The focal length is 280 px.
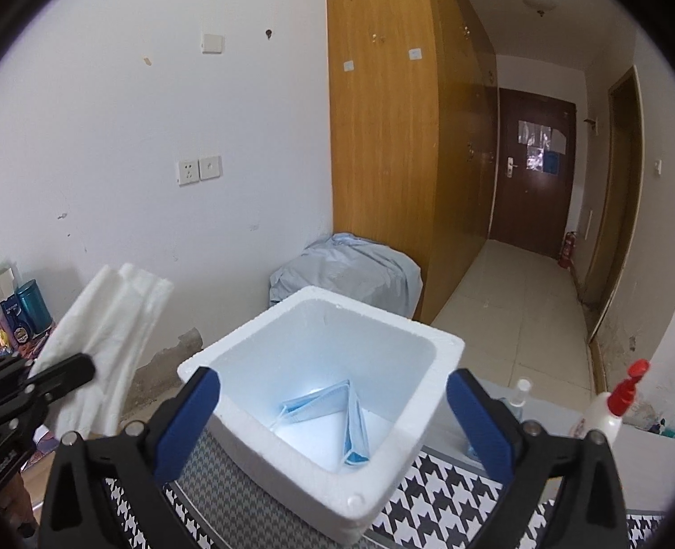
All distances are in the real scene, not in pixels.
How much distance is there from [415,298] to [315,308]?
3.573ft

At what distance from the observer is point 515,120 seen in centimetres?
244.9

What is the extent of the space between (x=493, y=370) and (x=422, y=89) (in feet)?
4.848

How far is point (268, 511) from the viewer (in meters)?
0.201

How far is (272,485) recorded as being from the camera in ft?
0.527

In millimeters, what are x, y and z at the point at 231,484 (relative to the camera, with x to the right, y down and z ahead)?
(-121, 236, 226)

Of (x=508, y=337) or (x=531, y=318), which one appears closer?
(x=508, y=337)

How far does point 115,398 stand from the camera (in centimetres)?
11.5

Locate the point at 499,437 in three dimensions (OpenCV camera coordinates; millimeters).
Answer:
(50, 49, 62)

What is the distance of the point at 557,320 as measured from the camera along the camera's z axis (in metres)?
1.636

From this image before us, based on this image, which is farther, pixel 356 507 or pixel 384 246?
pixel 384 246

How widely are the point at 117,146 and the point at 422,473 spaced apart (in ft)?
3.533

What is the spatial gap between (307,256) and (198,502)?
4.056 feet

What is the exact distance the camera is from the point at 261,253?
4.016 feet

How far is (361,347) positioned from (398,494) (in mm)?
174

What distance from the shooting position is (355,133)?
125.9cm

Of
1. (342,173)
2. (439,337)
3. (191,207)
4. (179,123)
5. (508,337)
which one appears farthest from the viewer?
(508,337)

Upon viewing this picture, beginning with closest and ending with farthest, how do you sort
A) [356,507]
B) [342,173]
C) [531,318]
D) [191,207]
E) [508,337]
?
[356,507]
[191,207]
[342,173]
[508,337]
[531,318]

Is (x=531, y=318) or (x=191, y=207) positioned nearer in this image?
(x=191, y=207)

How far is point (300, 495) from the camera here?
0.397ft

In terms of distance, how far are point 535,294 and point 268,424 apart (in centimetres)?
252.9

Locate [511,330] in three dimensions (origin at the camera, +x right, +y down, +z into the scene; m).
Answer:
(1.209, 0.371, 1.598)

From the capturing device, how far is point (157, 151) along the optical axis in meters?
0.712
